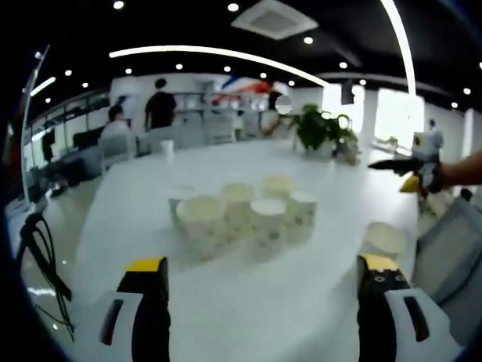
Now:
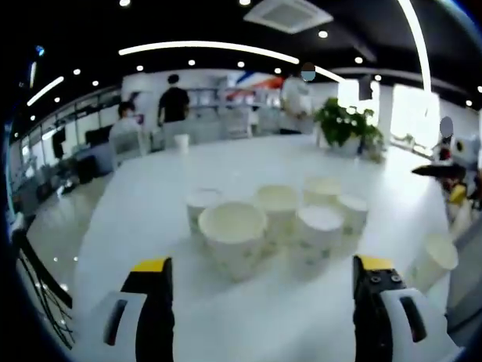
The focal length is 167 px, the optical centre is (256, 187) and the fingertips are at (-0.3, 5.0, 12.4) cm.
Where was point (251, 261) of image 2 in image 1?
[214, 240]
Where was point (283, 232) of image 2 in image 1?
[244, 220]
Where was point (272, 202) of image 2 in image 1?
[233, 196]
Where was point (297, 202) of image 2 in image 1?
[253, 196]
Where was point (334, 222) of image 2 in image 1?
[278, 210]
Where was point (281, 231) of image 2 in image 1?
[243, 220]
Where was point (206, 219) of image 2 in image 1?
[181, 208]
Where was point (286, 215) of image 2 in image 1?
[243, 206]
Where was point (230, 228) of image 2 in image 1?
[199, 213]
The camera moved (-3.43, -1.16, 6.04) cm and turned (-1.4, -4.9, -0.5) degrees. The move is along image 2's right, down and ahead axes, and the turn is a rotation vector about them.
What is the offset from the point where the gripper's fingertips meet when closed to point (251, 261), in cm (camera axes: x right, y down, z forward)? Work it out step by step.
Match in image 1: (214, 240)
Lens distortion: small
With the camera's turn undone = (214, 240) rotated by (1.4, 4.9, 0.5) degrees = (229, 234)
Disparity in y = 234 - 261 = -27 px
Pixels from centre = 234 - 187 = 47 px
Depth = (focal length * move down - pixels from centre * move ahead) / disparity = (167 * (-1.16) - 47 * 6.04) / (-27) = (-193.72 - 283.88) / (-27) = -477.6 / (-27) = 17.7 cm
Right of the camera: about -0.6 cm
Down from the camera: about 8.4 cm
Offset = (right, down, depth) - fingertips = (-0.6, 8.4, 17.7) - (-0.3, 5.0, 12.4) = (-0.3, 3.4, 5.3) cm
Between the fingers? no
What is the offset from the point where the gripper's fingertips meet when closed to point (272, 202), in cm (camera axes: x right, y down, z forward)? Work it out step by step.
Match in image 1: (233, 196)
Lens distortion: small
With the camera's turn undone = (233, 196) rotated by (1.4, 4.9, 0.5) degrees = (247, 192)
Disparity in x = 247 - 272 = -25 px
Pixels from centre = 247 - 256 = -9 px
Depth = (focal length * move right - pixels from centre * move ahead) / disparity = (167 * (-3.43) - (-9) * 6.04) / (-25) = (-572.81 - (-54.36)) / (-25) = -518.45 / (-25) = 20.7 cm
Right of the camera = (x - centre x) * depth / focal length = (272 - 256) * 20.7 / 167 = 2.0 cm
Down from the camera = (y - centre y) * depth / focal length = (202 - 187) * 20.7 / 167 = 1.9 cm
Offset = (right, down, depth) - fingertips = (2.0, 1.9, 20.7) - (-0.3, 5.0, 12.4) = (2.3, -3.1, 8.3) cm
Between the fingers? no
